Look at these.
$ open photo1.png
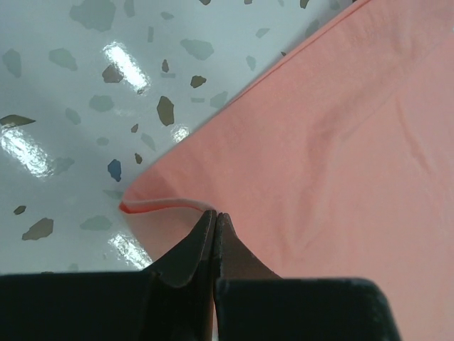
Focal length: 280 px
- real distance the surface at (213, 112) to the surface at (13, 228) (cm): 15.8
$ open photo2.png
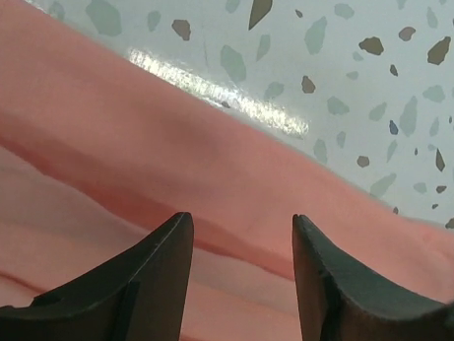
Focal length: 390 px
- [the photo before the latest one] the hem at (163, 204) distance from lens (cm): 20.8
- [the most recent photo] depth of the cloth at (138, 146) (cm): 19.2
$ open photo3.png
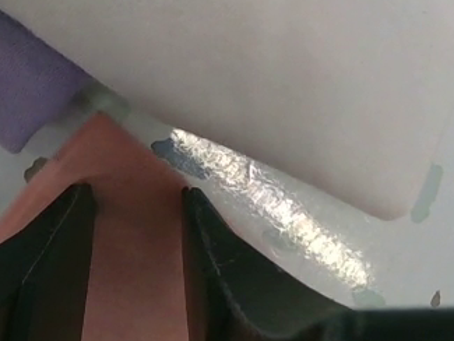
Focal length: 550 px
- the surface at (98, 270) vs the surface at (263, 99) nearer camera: surface at (263, 99)
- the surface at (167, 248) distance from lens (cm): 15.6
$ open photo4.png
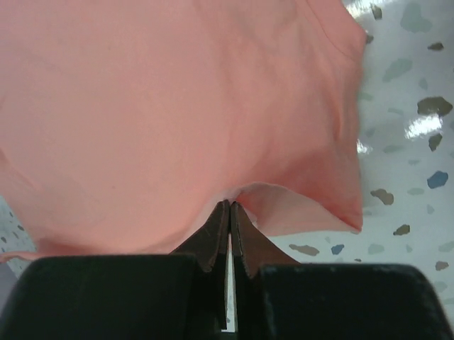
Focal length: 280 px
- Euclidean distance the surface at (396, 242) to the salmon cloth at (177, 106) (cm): 24.8
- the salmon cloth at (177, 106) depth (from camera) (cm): 29.3
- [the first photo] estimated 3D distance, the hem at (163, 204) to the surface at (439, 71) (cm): 32.6
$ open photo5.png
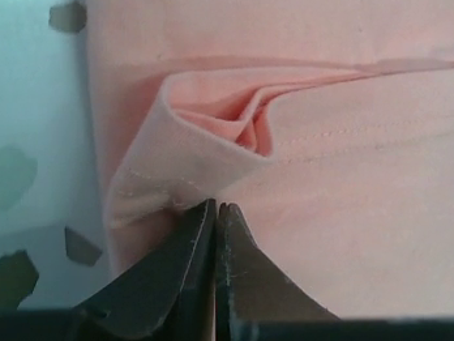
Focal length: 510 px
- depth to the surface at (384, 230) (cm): 19.9
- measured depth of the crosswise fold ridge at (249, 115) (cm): 15.1
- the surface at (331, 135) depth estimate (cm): 17.0
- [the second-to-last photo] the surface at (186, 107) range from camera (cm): 28.9
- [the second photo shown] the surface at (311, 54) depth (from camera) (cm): 21.8
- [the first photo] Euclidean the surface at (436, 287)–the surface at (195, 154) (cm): 36.7
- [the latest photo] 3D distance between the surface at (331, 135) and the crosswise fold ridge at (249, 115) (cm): 3.5
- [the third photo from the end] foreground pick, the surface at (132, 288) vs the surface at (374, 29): surface at (374, 29)
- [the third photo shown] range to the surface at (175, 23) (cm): 9.1
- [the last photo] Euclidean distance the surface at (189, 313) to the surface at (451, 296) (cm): 19.7
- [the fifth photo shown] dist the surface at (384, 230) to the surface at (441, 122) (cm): 4.9
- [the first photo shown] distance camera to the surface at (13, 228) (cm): 18.2
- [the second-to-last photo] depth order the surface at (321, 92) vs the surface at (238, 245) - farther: surface at (321, 92)
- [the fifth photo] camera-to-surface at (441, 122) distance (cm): 19.9
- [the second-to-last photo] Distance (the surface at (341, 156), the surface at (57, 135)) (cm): 38.4
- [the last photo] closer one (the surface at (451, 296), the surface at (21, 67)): surface at (21, 67)
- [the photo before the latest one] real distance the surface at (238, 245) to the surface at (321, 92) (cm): 17.9
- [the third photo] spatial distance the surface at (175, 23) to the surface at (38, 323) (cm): 5.2
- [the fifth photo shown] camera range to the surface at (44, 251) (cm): 13.3
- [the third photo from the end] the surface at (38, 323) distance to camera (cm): 8.0
